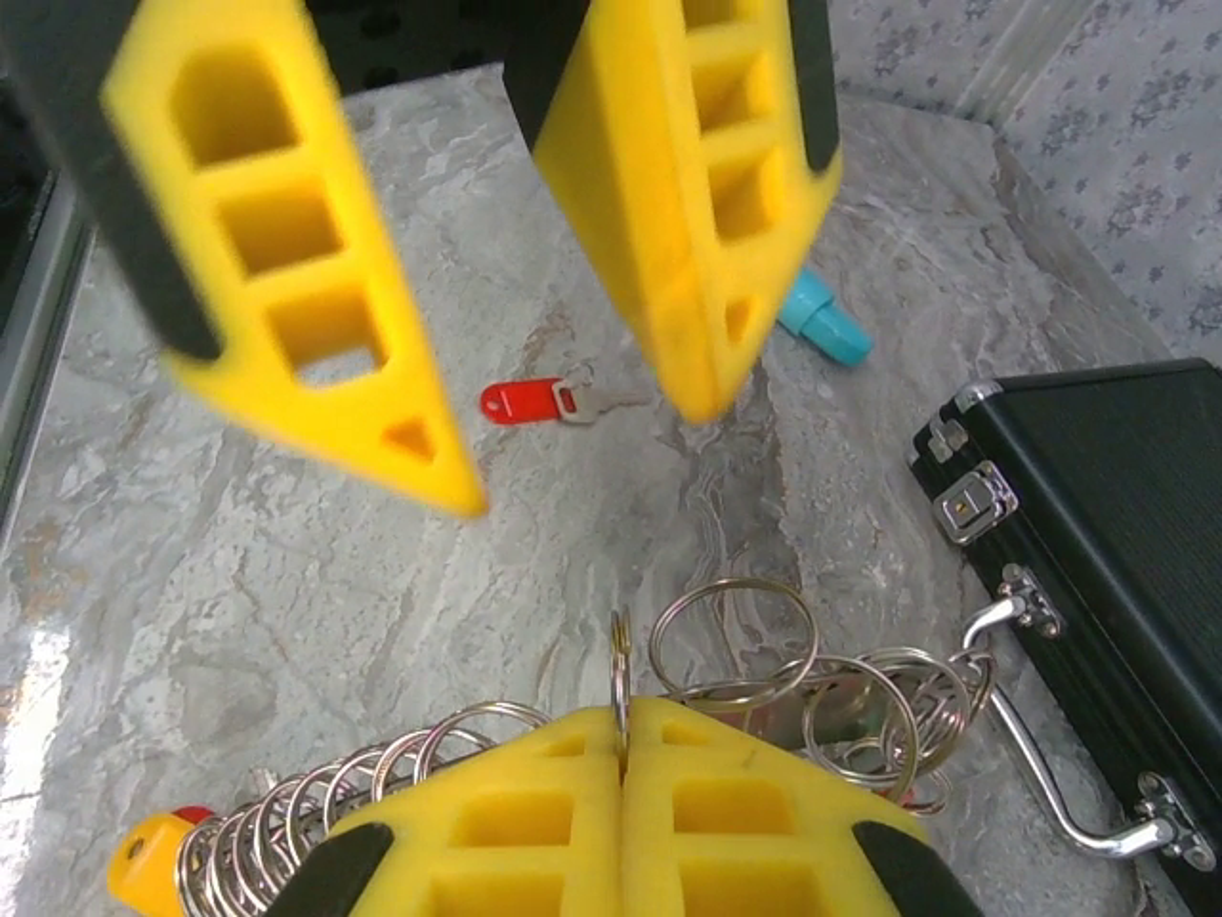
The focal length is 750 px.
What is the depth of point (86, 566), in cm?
25.4
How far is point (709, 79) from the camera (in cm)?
9.2
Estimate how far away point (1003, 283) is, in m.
0.550
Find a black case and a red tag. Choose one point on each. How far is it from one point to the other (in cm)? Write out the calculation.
Black case: pixel (1104, 497), depth ≈ 32.9 cm
Red tag: pixel (527, 400), depth ≈ 35.0 cm
Difference across the image ≈ 26.2 cm
Depth difference = 35.0 − 32.9 = 2.1 cm
Distance = √(difference across the image² + depth difference²) = √(26.2² + 2.1²) = 26.3 cm
